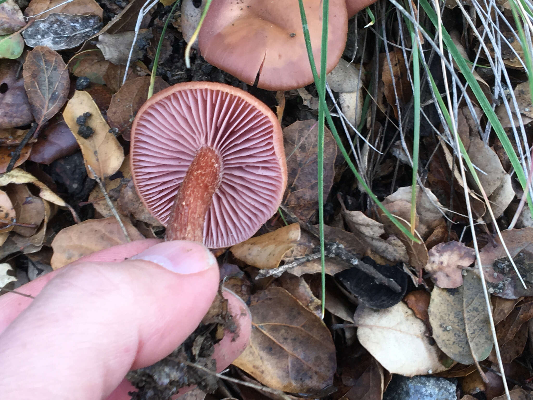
| approx. length of the small stick @ [109, 203] | 22 mm. |
| the pink mushroom cap @ [219, 132] width | 38 mm. |
| the pink mushroom cap @ [219, 132] to the curled dry leaf @ [287, 344] straight line | 52 mm. |
| the pink mushroom cap @ [219, 132] depth (from camera) | 119 mm. |
| true width of the curled dry leaf @ [287, 344] | 21 mm. |
